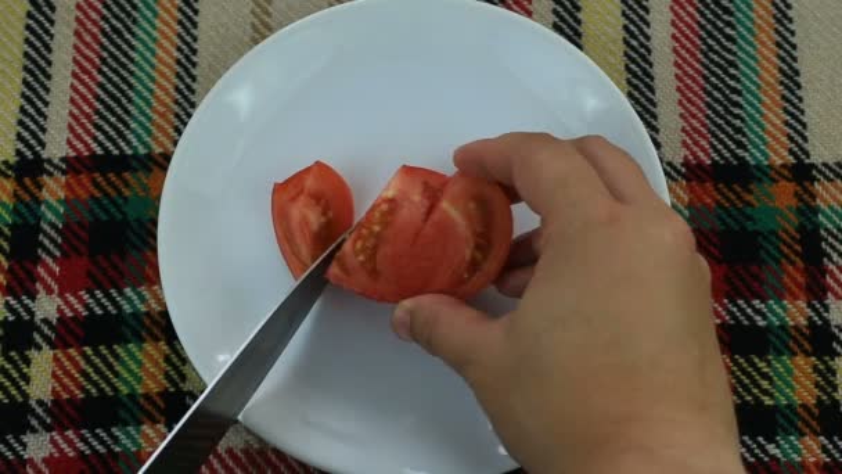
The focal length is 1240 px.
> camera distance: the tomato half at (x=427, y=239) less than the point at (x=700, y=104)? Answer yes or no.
yes
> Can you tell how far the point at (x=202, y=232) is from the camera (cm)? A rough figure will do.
45
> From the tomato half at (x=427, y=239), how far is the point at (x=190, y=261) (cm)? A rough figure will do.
9
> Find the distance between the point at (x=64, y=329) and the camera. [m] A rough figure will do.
0.48
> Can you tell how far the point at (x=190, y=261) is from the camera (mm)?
451
